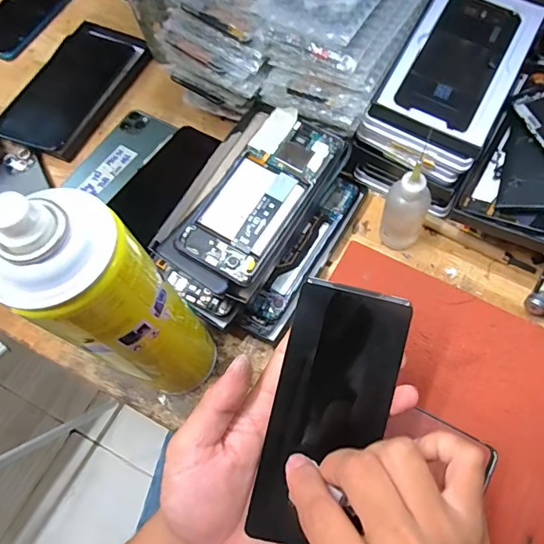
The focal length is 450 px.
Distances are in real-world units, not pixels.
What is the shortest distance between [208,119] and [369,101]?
0.205 metres

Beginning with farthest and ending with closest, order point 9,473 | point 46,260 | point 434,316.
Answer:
point 9,473
point 434,316
point 46,260

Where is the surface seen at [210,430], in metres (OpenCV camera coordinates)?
(-0.035, 0.091, 0.257)

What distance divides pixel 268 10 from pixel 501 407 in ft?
1.193

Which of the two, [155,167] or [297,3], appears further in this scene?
[155,167]

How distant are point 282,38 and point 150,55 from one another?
23.2 cm

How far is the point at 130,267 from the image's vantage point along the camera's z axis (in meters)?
0.226

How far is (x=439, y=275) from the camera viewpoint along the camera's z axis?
39.3cm

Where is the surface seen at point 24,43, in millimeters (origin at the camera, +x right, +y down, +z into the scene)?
(-288, -269, 568)

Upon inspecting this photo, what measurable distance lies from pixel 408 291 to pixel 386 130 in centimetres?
14.0

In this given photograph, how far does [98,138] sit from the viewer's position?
1.644 ft

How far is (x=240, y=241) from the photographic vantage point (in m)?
0.360

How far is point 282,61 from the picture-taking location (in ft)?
1.254

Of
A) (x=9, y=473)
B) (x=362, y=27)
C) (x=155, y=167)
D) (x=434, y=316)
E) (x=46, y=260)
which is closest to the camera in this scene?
(x=46, y=260)

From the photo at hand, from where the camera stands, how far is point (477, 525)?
0.208m

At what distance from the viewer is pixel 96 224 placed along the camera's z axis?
0.214 m

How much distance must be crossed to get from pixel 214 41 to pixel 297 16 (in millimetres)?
82

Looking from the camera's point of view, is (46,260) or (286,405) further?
(286,405)

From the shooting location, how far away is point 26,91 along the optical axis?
52.3 cm

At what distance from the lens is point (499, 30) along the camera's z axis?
0.382 meters

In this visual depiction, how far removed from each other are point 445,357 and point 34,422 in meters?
1.030

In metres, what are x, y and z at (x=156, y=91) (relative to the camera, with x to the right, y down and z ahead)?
(-0.124, -0.198, 0.516)

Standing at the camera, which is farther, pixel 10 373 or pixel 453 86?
pixel 10 373
